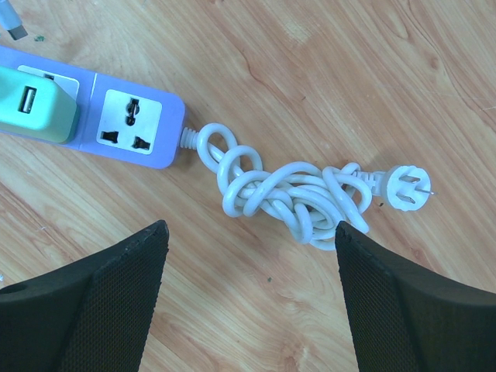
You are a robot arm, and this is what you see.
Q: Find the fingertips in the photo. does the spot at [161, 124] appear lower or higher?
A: higher
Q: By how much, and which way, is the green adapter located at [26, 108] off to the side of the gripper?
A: 105 mm to the left
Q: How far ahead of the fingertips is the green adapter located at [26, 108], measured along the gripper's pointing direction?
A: 44 mm
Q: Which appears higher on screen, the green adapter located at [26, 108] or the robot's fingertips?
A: the green adapter located at [26, 108]
